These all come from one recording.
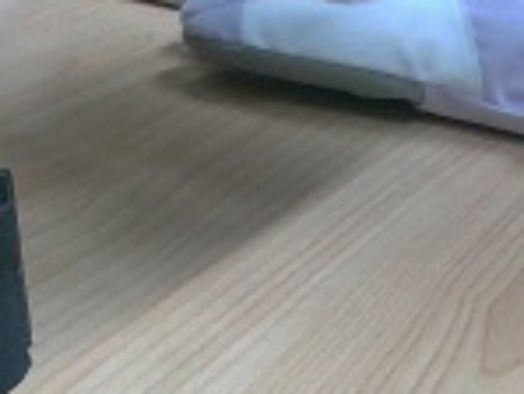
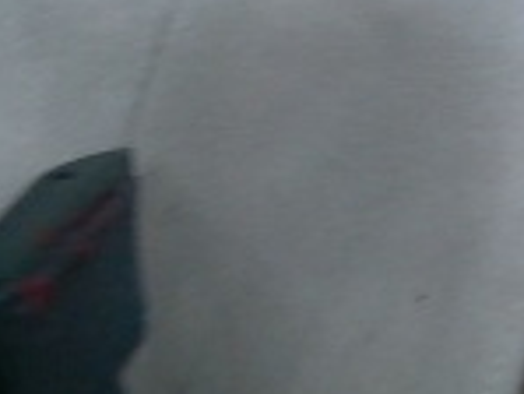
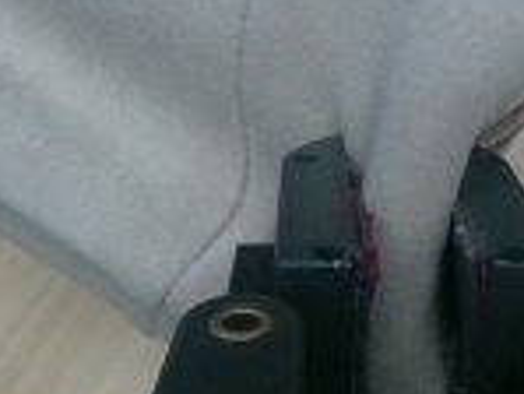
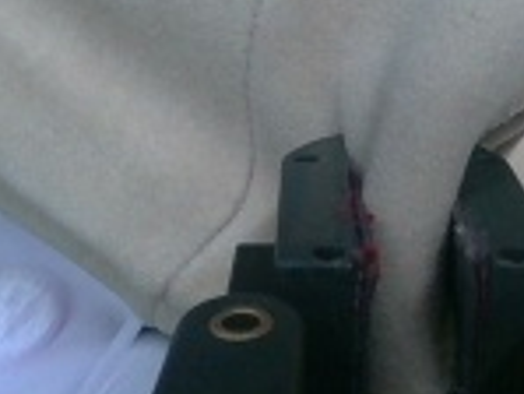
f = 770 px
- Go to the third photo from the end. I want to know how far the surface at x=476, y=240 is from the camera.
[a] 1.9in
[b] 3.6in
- [b]
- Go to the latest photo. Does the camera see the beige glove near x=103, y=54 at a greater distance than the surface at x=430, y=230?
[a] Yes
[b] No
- [a]
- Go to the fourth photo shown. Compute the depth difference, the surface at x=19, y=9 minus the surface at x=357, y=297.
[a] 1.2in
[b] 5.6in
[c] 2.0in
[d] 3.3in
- [c]
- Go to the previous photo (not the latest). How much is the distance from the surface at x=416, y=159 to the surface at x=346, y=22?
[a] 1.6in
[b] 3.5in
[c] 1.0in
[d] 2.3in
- [c]
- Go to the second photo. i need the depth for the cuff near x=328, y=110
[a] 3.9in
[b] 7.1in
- [a]
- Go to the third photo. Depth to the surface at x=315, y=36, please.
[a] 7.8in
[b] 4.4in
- [b]
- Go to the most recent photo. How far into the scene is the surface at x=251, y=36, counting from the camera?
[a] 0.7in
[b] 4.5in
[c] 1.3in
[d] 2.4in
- [b]
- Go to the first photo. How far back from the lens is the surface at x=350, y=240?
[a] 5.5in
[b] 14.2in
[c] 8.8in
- [c]
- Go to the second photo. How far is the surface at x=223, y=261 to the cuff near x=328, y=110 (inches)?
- 0.9in
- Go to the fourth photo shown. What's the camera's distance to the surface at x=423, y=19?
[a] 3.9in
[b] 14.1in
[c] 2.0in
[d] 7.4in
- [a]
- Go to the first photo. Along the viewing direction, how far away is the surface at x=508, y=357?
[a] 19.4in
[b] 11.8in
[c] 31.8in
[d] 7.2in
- [d]
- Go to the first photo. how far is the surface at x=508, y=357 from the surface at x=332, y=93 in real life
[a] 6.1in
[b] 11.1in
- [a]
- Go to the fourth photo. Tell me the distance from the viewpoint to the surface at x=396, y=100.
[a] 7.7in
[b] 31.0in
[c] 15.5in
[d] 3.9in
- [d]
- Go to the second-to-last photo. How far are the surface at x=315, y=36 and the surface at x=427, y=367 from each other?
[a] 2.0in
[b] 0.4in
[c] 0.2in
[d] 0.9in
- [a]
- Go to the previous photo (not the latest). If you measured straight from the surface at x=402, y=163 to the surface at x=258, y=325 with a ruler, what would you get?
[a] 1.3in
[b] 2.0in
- [a]
